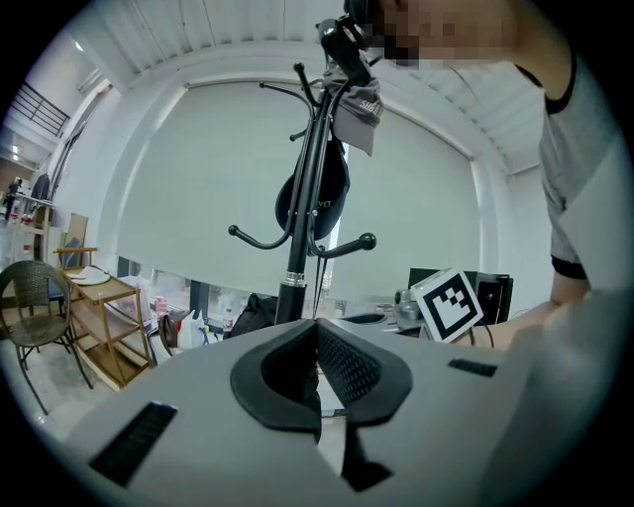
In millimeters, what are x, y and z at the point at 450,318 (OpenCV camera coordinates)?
(131, 67, 110)

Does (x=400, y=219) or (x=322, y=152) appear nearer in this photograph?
(x=322, y=152)

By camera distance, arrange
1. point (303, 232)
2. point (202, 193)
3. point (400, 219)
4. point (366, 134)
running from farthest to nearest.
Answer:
1. point (400, 219)
2. point (202, 193)
3. point (366, 134)
4. point (303, 232)

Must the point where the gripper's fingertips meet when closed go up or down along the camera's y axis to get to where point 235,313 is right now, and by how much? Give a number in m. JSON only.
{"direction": "down", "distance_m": 0.358}

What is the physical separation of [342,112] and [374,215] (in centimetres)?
79.4

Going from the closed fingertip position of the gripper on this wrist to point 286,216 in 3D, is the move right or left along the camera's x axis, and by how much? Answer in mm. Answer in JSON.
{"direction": "left", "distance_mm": 66}

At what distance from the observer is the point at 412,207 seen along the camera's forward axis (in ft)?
3.448

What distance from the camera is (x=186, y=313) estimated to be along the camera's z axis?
0.779 metres

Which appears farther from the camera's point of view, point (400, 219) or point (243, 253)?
point (400, 219)

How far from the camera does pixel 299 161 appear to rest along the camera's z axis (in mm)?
284

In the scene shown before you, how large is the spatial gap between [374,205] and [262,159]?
0.841 m

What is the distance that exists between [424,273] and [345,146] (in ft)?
3.363

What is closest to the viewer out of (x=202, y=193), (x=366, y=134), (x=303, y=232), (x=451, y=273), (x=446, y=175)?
(x=451, y=273)

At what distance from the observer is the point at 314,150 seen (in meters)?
0.274

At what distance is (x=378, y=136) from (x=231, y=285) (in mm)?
1617

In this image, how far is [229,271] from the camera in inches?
32.58

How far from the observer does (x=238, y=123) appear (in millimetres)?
874

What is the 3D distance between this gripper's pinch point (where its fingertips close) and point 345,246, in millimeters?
106

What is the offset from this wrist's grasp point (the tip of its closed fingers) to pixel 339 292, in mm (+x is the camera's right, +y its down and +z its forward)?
(137, 215, 808)

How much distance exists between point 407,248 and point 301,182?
103.6cm

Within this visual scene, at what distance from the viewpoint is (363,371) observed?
62mm

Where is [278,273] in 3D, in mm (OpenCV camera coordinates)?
(-225, 141, 875)

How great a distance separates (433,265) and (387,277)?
48.6 cm

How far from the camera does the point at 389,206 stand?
3.328ft

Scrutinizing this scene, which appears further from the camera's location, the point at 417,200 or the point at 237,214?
the point at 417,200

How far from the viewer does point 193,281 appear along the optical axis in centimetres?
79.5

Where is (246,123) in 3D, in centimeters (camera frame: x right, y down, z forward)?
(-54.1, -98.2, 88.4)
